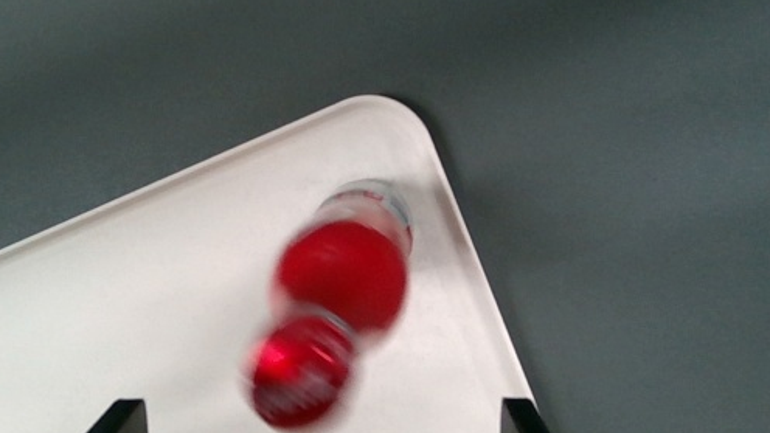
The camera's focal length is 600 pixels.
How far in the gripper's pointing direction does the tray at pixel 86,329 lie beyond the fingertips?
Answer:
19.2 cm in the pointing direction.
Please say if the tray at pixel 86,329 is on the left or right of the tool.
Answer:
Looks like left.
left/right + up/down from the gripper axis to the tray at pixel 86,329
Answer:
It's 15.0 cm left and 4.5 cm down.
